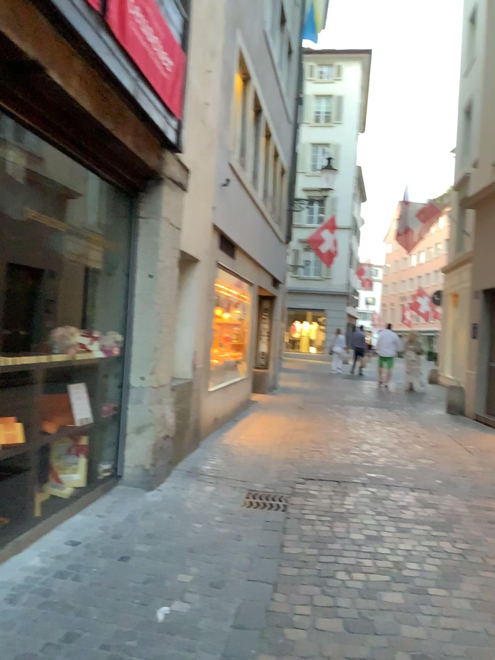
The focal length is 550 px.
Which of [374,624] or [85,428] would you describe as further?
[85,428]

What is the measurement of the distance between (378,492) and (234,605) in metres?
2.49

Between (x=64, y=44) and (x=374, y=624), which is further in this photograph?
(x=64, y=44)

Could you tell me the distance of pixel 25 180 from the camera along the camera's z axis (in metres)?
3.89

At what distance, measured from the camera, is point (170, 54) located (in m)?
3.95

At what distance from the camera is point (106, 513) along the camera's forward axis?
3875mm

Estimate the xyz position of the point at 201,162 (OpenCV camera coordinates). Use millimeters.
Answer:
(-408, -1440, 4957)

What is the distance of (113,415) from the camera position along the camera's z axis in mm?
4422

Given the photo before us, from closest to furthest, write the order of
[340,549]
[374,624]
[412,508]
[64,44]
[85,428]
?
[374,624], [64,44], [340,549], [85,428], [412,508]

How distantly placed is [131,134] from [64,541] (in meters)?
2.60

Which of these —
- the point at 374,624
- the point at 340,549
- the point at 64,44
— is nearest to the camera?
the point at 374,624

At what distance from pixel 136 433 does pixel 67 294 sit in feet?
4.23

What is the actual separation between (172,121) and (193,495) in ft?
9.56

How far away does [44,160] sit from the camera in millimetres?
3914

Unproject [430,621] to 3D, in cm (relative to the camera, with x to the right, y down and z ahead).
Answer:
(90, 146, 269)

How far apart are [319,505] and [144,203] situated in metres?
2.87

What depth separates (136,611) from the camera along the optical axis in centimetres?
264

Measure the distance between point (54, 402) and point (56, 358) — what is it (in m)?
0.36

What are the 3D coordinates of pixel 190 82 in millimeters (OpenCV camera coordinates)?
(-461, -1990, 4570)

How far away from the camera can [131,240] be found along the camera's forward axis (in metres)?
4.60

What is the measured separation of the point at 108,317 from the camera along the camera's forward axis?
461 centimetres

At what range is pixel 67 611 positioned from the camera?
256 cm
